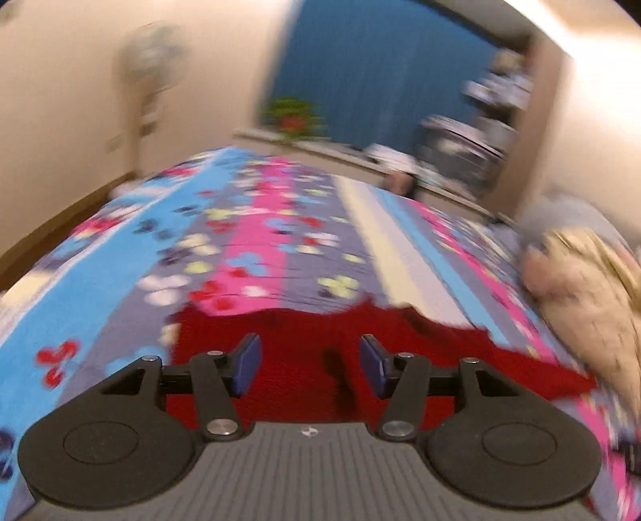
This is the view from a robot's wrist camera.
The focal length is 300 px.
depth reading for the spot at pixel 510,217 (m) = 2.03
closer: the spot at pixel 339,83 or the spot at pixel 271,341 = spot at pixel 271,341
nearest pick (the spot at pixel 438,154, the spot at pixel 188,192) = spot at pixel 188,192
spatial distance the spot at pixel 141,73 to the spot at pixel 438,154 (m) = 2.14
